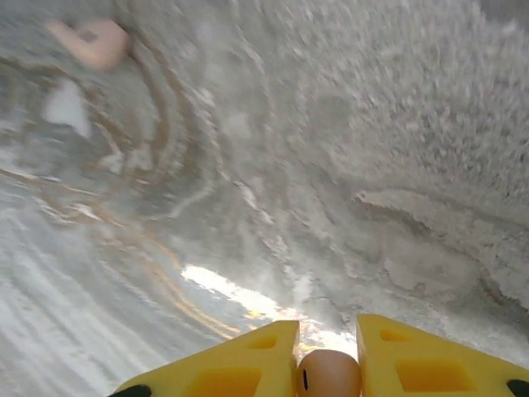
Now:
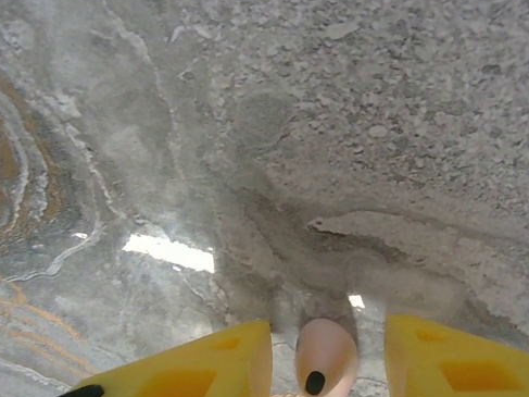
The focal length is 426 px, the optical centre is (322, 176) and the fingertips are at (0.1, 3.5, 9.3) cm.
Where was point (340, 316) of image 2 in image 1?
[373, 279]
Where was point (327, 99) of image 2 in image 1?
[377, 101]
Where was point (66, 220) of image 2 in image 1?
[190, 177]
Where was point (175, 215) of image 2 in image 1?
[261, 181]
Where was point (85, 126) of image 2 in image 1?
[214, 112]
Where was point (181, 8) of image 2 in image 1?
[287, 36]
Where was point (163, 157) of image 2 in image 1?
[260, 136]
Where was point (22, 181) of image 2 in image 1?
[169, 147]
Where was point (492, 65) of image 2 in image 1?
[502, 80]
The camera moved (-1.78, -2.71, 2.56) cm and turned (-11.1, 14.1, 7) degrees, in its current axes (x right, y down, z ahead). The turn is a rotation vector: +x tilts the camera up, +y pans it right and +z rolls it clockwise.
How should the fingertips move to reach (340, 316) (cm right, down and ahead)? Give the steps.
In image 1: (373, 279)
Lens distortion: small
Corrected for the turn = (373, 279) rotated by (11.1, -14.1, -7) degrees = (274, 194)
Disparity in y = 194 − 316 = -122 px
Pixels from centre = 194 − 176 = 18 px
Depth = (focal length × move down − pixels from centre × move ahead) / disparity = (426 × (-2.71) − 18 × 2.56) / (-122) = (-1154.46 − 46.08) / (-122) = -1200.54 / (-122) = 9.8 cm
Right of the camera = (x − centre x) × depth / focal length = (340 − 322) × 9.8 / 426 = 0.4 cm
Down from the camera = (y − centre y) × depth / focal length = (316 − 176) × 9.8 / 426 = 3.2 cm
Offset = (right, down, depth) − fingertips = (0.4, 3.2, 9.8) − (0.1, 3.5, 9.3) = (0.3, -0.3, 0.5) cm
If I closed now, would that point be between the fingertips? maybe
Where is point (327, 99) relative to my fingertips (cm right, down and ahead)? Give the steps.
In image 1: (377, 101)
Lens distortion: small
Corrected for the turn = (377, 101) rotated by (11.1, -14.1, -7) degrees = (256, 11)
Disparity in y = 11 − 99 = -88 px
Pixels from centre = 11 − 176 = -165 px
Depth = (focal length × move down − pixels from centre × move ahead) / disparity = (426 × (-2.71) − (-165) × 2.56) / (-88) = (-1154.46 − (-422.4)) / (-88) = -732.06 / (-88) = 8.3 cm
Right of the camera = (x − centre x) × depth / focal length = (327 − 322) × 8.3 / 426 = 0.1 cm
Down from the camera = (y − centre y) × depth / focal length = (99 − 176) × 8.3 / 426 = -1.5 cm
Offset = (right, down, depth) − fingertips = (0.1, -1.5, 8.3) − (0.1, 3.5, 9.3) = (0.0, -5.0, -1.0) cm
If I closed now, would that point be between the fingertips? no
